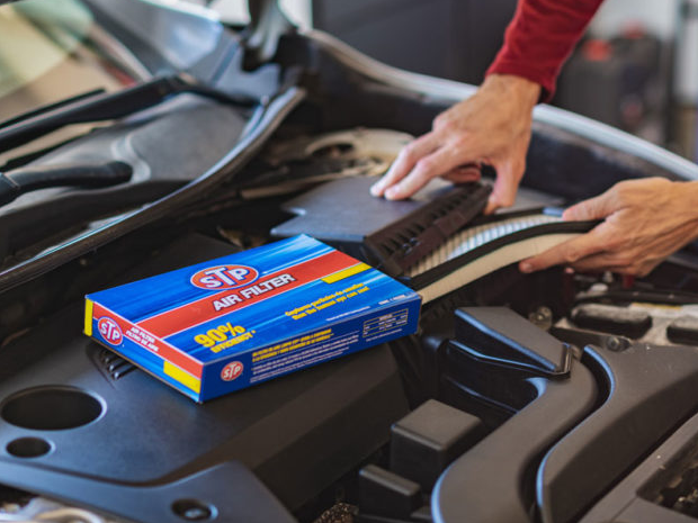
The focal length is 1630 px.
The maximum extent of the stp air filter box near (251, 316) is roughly 0.3 metres.
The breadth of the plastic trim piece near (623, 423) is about 0.1 metres.
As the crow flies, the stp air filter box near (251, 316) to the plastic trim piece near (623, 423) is 0.3 metres.
